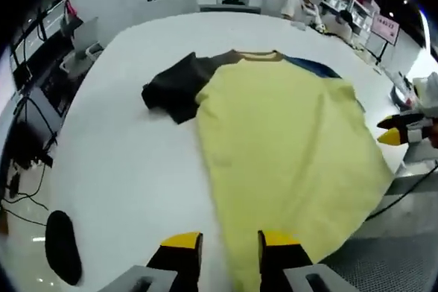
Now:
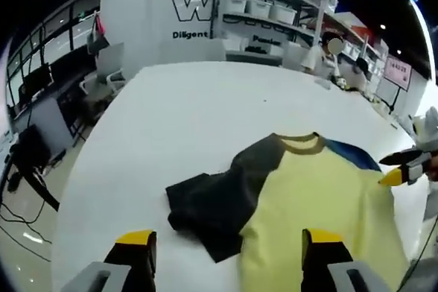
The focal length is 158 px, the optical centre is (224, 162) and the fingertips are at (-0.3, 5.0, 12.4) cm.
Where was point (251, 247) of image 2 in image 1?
[204, 104]
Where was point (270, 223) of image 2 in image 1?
[222, 94]
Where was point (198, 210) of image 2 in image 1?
[163, 81]
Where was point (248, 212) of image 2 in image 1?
[202, 83]
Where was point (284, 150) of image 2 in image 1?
[241, 58]
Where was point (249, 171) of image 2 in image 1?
[205, 64]
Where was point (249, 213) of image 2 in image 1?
[203, 84]
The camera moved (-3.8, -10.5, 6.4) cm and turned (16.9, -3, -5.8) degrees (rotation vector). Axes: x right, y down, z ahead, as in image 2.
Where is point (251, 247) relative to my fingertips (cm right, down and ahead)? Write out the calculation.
In image 1: (204, 104)
Lens distortion: too large to triangulate
Depth by eye: about 15.1 cm
Right of the camera: about 2.9 cm
Down from the camera: about 9.2 cm
Offset = (right, down, depth) - fingertips = (2.9, 9.2, 15.1) - (-0.3, 5.0, 12.4) = (3.2, 4.2, 2.7) cm
Between the fingers? no
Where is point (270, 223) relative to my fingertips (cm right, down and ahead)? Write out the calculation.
In image 1: (222, 94)
Lens distortion: too large to triangulate
Depth by eye: about 17.1 cm
Right of the camera: about 5.3 cm
Down from the camera: about 7.3 cm
Offset = (right, down, depth) - fingertips = (5.3, 7.3, 17.1) - (-0.3, 5.0, 12.4) = (5.6, 2.3, 4.7) cm
Between the fingers? no
